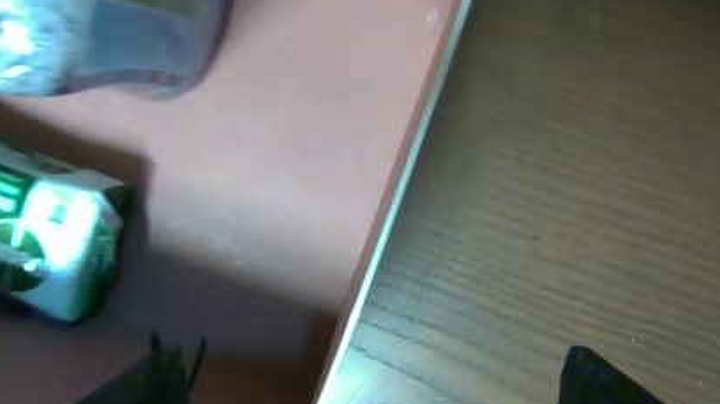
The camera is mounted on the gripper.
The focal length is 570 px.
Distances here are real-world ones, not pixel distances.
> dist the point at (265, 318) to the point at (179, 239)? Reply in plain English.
The distance is about 0.048 m.
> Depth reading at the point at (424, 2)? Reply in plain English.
Somewhere near 0.211 m.
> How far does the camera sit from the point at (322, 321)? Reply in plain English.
About 0.239 m.
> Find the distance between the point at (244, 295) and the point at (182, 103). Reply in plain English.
The distance is about 0.082 m.
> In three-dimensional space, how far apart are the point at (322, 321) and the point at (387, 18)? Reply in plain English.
0.124 m
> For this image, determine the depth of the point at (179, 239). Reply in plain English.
0.238 m from the camera.
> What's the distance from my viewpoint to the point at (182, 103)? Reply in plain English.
The camera is 0.227 m from the point at (182, 103).
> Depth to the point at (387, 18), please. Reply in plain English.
Roughly 0.213 m.
